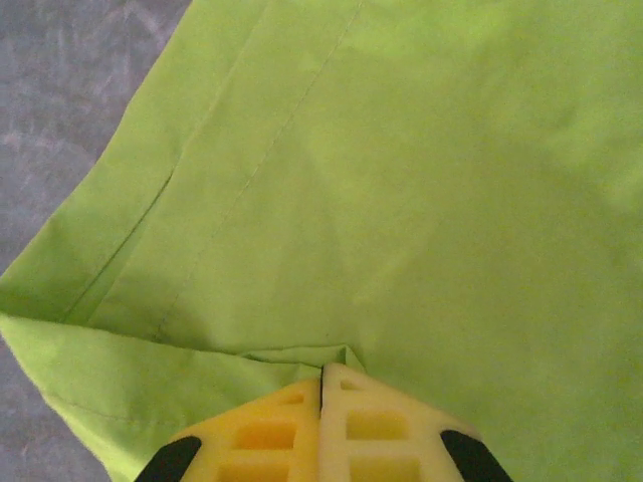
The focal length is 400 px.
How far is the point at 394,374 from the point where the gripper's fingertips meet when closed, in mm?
18

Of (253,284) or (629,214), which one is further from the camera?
(253,284)

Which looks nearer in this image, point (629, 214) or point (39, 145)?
point (629, 214)

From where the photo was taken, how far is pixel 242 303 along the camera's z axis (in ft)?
0.332

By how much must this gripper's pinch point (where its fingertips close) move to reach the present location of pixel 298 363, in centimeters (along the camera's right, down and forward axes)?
(-0.6, -0.4, 0.7)

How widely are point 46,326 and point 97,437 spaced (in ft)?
0.096

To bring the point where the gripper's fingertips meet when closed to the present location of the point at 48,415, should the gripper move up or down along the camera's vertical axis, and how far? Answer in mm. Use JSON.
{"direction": "down", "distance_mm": 27}

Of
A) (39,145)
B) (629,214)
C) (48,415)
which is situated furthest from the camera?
(48,415)

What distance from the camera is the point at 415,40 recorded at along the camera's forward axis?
0.082 meters

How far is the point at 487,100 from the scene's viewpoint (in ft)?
0.259

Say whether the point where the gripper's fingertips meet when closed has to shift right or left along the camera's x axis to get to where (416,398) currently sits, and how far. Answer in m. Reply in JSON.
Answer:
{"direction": "right", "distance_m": 0.023}

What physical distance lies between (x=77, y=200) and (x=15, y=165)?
3.5 cm

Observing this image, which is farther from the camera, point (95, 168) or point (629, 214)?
point (95, 168)

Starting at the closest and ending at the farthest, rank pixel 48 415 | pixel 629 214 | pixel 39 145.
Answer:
1. pixel 629 214
2. pixel 39 145
3. pixel 48 415

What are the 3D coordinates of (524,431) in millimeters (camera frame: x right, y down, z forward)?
(48, 43, 89)

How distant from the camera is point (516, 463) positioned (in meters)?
0.091

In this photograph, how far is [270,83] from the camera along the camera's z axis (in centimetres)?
9.1

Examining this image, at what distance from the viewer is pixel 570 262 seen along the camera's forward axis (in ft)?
0.260

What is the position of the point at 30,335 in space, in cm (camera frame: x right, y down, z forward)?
(-6.8, 2.2, 9.3)

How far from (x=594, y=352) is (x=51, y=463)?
17.8 centimetres

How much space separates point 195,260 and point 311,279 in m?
0.031

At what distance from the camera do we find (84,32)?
105 mm

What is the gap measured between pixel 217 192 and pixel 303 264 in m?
0.028

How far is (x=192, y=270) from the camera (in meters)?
0.103

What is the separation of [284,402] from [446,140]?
0.204ft

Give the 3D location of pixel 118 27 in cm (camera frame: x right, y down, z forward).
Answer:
(-5.2, -5.6, 10.2)

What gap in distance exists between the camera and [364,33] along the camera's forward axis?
84 mm
